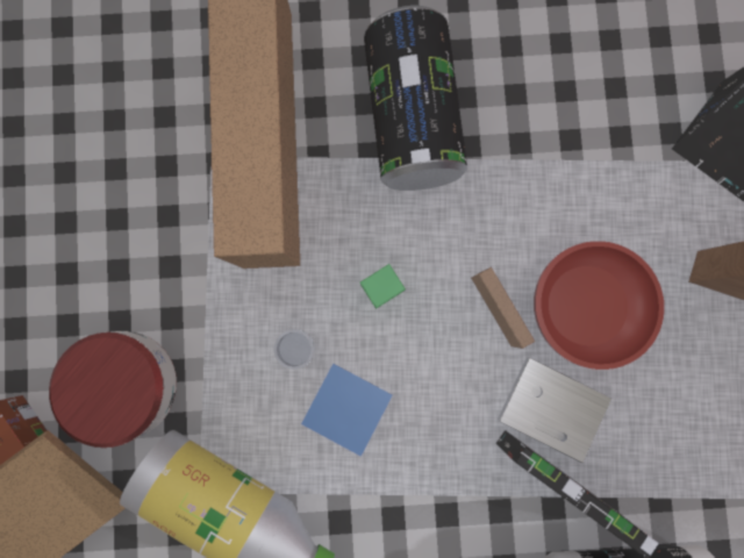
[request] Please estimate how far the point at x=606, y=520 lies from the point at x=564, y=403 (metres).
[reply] 0.086
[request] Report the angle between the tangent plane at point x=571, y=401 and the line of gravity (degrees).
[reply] 90
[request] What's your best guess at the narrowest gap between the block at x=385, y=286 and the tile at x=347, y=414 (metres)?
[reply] 0.054
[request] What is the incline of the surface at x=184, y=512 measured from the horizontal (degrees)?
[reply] 1
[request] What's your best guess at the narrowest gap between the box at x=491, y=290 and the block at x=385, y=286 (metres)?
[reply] 0.056
